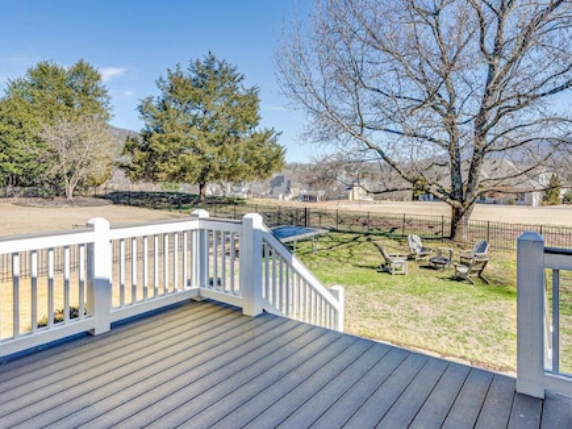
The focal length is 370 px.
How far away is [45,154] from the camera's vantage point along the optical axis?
82.3 ft

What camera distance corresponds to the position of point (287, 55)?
10.3m

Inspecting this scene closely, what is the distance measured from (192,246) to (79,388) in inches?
73.6

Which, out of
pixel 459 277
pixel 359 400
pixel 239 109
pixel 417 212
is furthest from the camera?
pixel 239 109

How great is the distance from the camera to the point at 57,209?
20.8 meters

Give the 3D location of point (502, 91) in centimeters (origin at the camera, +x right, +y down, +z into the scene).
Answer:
(536, -308, 937)

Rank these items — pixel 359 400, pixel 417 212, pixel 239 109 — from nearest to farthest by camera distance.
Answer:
pixel 359 400, pixel 417 212, pixel 239 109

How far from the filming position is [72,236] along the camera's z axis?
286 centimetres

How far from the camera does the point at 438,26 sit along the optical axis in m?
9.98

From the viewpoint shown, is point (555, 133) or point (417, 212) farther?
point (417, 212)

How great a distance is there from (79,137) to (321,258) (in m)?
20.8

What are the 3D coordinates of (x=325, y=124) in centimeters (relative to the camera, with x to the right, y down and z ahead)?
(113, -267, 1077)

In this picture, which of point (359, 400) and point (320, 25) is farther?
point (320, 25)

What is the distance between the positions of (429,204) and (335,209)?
3.81 meters

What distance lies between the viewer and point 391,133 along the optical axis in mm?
10854

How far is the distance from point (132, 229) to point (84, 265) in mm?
485

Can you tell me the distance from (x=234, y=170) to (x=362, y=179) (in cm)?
1304

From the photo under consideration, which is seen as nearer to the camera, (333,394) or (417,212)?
(333,394)

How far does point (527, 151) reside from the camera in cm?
1026

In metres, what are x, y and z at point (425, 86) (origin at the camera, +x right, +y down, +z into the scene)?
(3.78, -3.53, 10.15)

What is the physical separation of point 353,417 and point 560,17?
10775 mm

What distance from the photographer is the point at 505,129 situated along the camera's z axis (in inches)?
383

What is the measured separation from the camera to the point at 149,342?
3.04m
